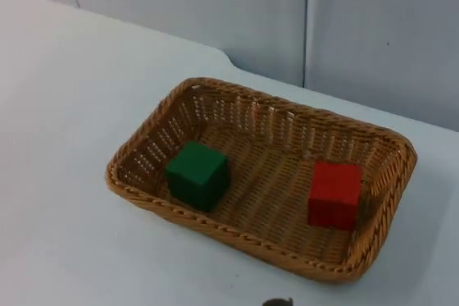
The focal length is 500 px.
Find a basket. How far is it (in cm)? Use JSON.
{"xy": [246, 242], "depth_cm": 46.4}
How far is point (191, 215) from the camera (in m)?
0.488
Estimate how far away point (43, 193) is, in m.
0.594
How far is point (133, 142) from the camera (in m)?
0.551
